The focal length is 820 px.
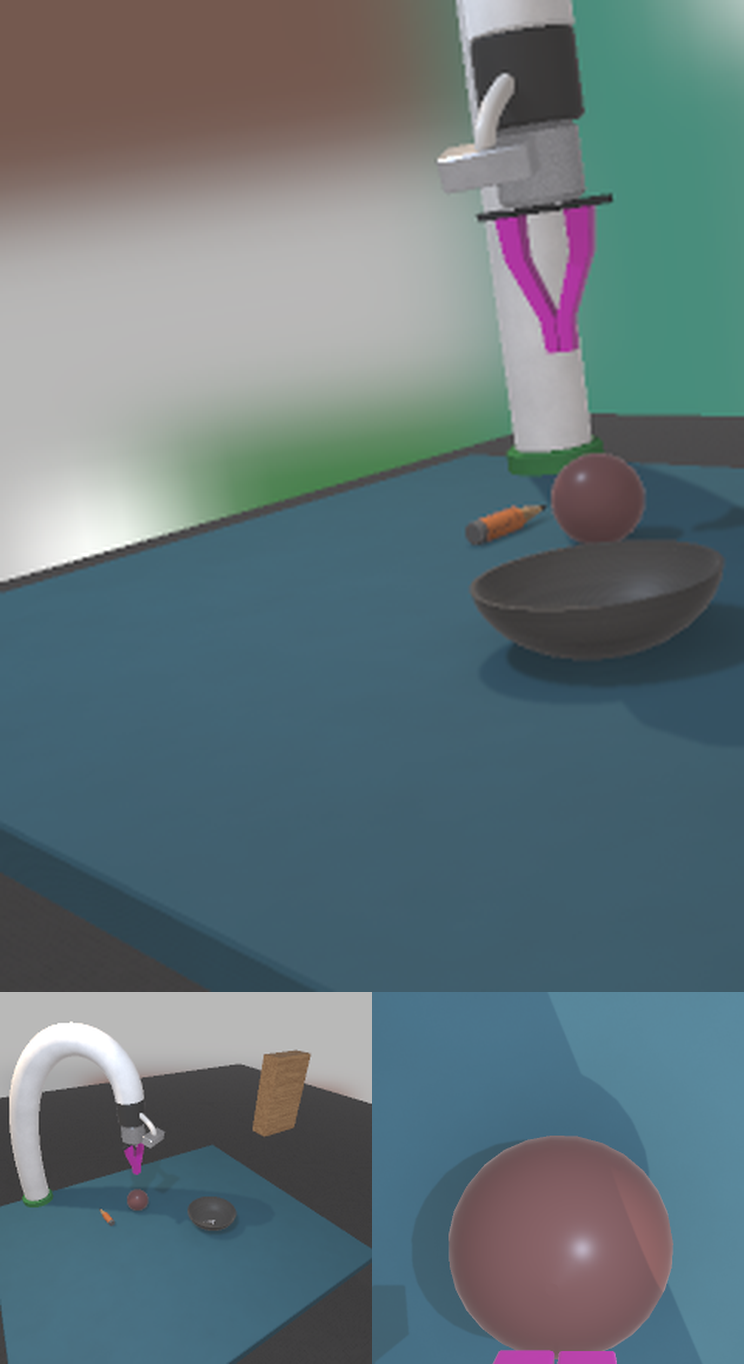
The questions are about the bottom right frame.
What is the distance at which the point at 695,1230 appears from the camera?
27.6 centimetres

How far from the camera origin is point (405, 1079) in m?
0.270

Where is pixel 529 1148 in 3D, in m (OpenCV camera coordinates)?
(-0.008, -0.008, 0.232)

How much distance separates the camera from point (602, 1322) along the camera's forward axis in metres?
0.219

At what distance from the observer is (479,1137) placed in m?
0.273

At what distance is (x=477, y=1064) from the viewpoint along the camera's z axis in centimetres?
26.7

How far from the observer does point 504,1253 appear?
215 millimetres

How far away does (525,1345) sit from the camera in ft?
0.744

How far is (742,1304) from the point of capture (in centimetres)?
28.1

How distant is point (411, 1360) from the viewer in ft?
0.971
